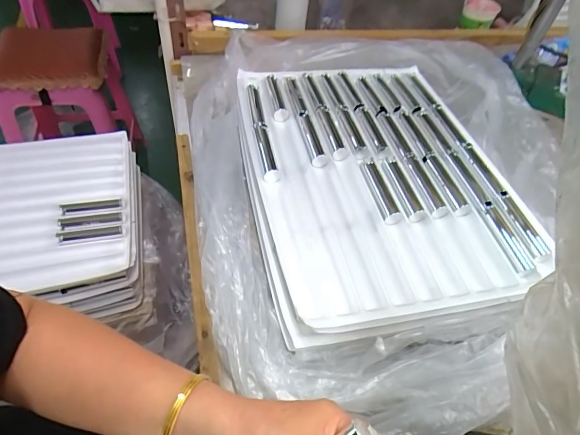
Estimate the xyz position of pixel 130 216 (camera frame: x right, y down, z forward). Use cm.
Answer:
(-26.8, -0.2, 64.4)

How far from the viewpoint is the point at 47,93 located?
3.468 ft

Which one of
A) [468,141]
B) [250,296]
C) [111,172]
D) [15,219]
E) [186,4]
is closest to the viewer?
[250,296]

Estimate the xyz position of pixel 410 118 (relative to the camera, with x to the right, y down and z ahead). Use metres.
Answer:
(0.176, -0.145, 0.557)

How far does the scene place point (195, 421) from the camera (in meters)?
0.261

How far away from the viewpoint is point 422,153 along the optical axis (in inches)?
19.94

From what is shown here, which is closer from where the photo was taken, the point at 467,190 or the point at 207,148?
the point at 467,190

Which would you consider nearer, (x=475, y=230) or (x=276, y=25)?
(x=475, y=230)

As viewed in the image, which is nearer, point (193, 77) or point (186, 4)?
point (193, 77)

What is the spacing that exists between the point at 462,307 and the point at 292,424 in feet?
0.702

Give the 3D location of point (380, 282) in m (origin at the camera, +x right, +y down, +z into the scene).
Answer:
(0.102, 0.073, 0.430)

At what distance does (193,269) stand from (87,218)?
259mm

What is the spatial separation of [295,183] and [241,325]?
0.180 m

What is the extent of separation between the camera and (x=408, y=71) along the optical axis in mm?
651

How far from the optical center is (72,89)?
1078 mm

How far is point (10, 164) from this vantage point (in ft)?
2.235

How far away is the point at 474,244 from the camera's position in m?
0.450

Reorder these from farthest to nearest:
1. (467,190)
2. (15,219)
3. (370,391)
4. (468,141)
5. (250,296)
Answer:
(15,219), (468,141), (467,190), (250,296), (370,391)

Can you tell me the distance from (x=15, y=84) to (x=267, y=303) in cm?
105.4

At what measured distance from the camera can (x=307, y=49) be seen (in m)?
0.641

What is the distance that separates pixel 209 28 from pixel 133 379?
29.20 inches

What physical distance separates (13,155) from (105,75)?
0.527 m

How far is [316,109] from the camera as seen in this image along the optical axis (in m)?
0.555
